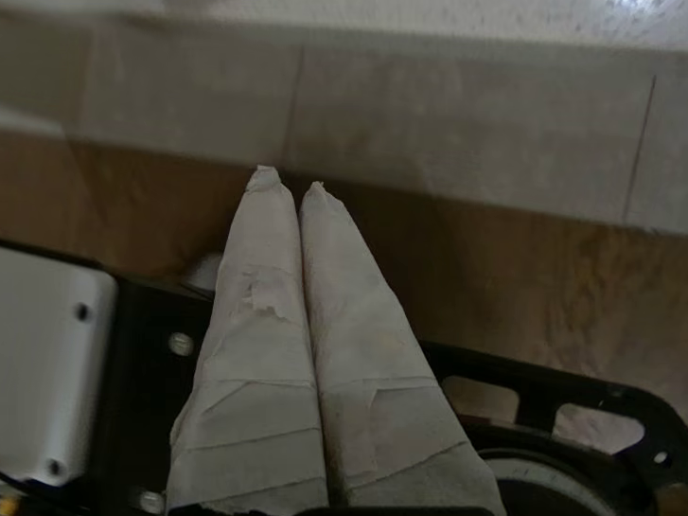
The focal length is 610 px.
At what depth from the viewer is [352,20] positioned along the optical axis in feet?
1.083

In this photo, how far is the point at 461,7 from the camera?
31.5cm

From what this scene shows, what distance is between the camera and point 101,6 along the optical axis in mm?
365

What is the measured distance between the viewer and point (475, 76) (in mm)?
997

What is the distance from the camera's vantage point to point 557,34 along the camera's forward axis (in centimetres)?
30.2

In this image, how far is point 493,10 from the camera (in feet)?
1.020

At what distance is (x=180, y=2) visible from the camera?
353mm
